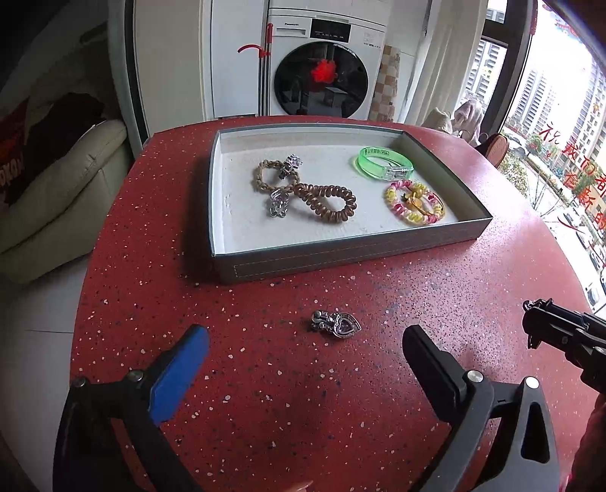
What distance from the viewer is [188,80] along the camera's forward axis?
1.927 feet

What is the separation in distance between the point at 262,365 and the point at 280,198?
15.0 centimetres

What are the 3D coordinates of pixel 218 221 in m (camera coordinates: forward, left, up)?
(0.189, 0.074, 0.032)

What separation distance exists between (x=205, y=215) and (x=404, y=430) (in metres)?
0.245

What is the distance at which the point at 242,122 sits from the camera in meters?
0.359

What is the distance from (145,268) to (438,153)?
50.2 cm

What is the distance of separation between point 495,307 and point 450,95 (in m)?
1.183

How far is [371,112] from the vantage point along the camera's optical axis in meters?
1.170

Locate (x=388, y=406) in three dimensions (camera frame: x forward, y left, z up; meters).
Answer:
(0.124, -0.054, -0.097)

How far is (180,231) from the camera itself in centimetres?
19.7

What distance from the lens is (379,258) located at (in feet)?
0.644

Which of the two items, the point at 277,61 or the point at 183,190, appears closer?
the point at 183,190

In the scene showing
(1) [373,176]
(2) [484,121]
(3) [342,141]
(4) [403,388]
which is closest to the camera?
(4) [403,388]

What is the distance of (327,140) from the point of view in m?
0.306

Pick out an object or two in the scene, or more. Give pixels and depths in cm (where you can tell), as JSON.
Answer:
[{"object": "silver heart-shaped charm", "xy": [336, 324], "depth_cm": 15.6}, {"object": "brown braided band", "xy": [271, 176]}, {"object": "green translucent bracelet", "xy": [384, 164]}, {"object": "red speckled table", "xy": [265, 397], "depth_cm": 12.4}, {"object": "white washing machine", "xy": [322, 72], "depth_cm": 89.2}, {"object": "cream sofa", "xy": [57, 196]}]

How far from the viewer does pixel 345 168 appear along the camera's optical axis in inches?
10.73

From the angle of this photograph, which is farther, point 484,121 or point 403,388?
point 484,121

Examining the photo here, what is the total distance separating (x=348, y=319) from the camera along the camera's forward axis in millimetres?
160
